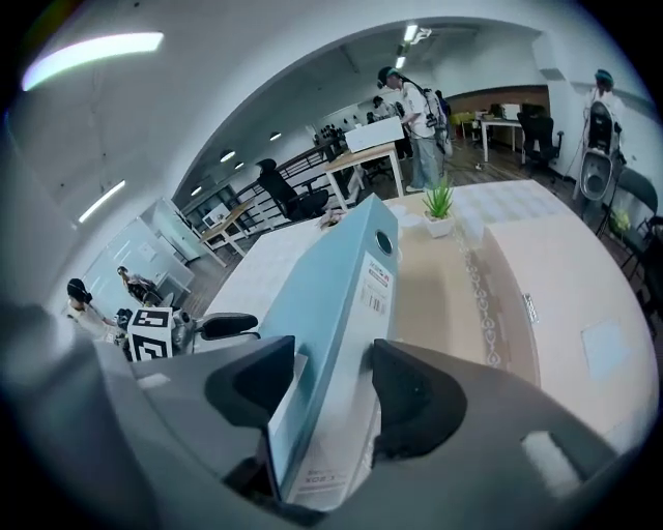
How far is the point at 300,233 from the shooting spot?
58.0 centimetres

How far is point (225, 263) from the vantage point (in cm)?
288.5

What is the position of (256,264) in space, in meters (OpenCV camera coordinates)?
(-0.299, 0.010, 0.561)

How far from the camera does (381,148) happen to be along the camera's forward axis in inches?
52.40

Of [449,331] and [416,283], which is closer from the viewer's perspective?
[449,331]

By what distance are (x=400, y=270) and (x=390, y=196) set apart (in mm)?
2177

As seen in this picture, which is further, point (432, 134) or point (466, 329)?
point (432, 134)

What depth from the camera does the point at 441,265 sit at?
10.09 inches

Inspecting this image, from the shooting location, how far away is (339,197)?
177.9 centimetres

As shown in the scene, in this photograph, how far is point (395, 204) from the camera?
46.4 centimetres

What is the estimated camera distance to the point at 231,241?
216.0 cm

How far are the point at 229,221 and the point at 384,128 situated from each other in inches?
95.26

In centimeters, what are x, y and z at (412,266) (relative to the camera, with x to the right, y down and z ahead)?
(15.1, 0.9, 28.3)

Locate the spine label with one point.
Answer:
(374,290)

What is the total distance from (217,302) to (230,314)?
13.84 inches

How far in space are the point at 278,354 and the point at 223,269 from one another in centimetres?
353.4

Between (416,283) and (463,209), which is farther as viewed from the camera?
(463,209)

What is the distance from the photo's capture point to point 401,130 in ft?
4.094
